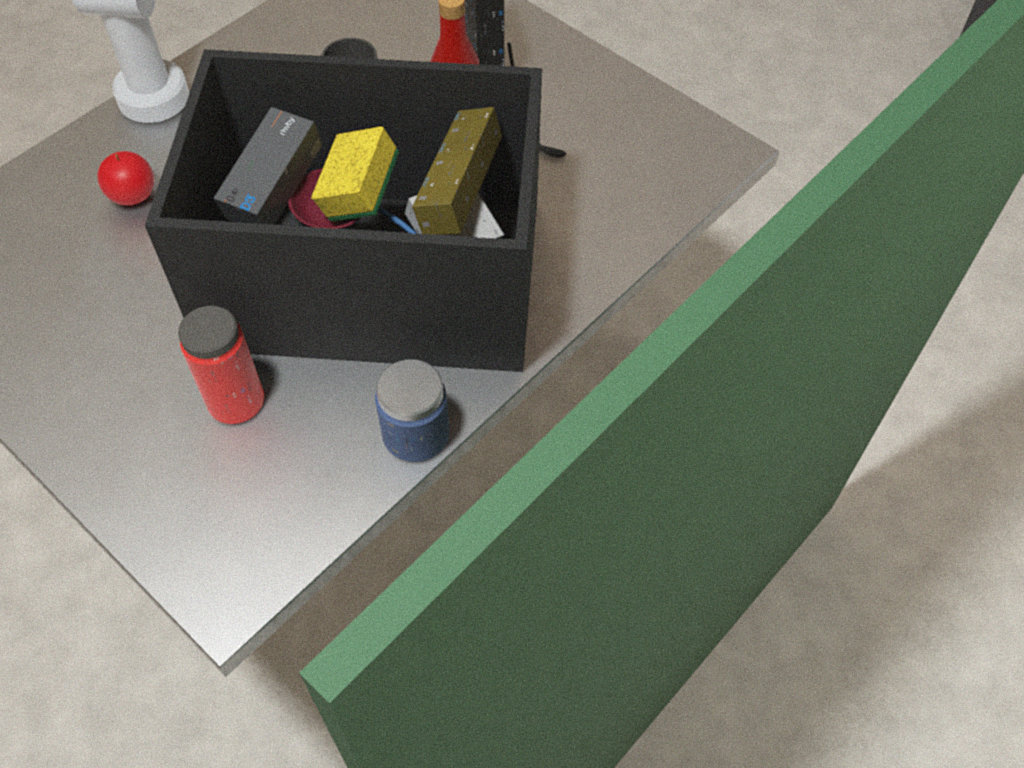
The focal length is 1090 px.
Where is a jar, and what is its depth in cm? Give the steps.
Pixel: (221, 364)
Opposite edges: (193, 377), (249, 352)
Size in the image = sqrt((249 - 193)**2 + (377 - 352)**2) = 61 px
Physical size ~ 6.2 cm
Depth = focal length * physical size / size in the image = 1090 * 6.2 / 61 = 110.8 cm
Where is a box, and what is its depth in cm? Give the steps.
Pixel: (457, 172)
Opposite edges: (434, 160), (482, 181)
Size in the image = sqrt((482 - 434)**2 + (181 - 160)**2) = 52 px
Physical size ~ 5.6 cm
Depth = focal length * physical size / size in the image = 1090 * 5.6 / 52 = 117.4 cm
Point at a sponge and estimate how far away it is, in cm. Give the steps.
Pixel: (355, 174)
Opposite edges: (338, 219), (372, 128)
Size in the image = sqrt((372 - 338)**2 + (219 - 128)**2) = 97 px
Physical size ~ 10.6 cm
Depth = focal length * physical size / size in the image = 1090 * 10.6 / 97 = 119.1 cm
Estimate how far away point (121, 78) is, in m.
1.460
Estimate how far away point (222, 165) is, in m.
1.275
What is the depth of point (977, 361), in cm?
210.1
